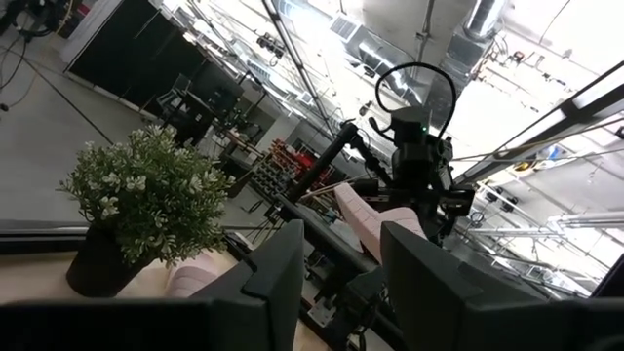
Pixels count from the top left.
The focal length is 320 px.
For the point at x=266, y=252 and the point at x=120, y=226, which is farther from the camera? The point at x=120, y=226.
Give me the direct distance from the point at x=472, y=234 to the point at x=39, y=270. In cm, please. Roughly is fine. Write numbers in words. Four hundred ninety-two centimetres.
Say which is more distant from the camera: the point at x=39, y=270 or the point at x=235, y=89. The point at x=235, y=89.
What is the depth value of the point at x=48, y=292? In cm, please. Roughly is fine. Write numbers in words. Thirty-five centimetres.
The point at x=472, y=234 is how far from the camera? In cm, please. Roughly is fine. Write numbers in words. Four hundred fifty centimetres.
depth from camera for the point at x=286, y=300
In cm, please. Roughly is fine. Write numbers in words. Seven centimetres.
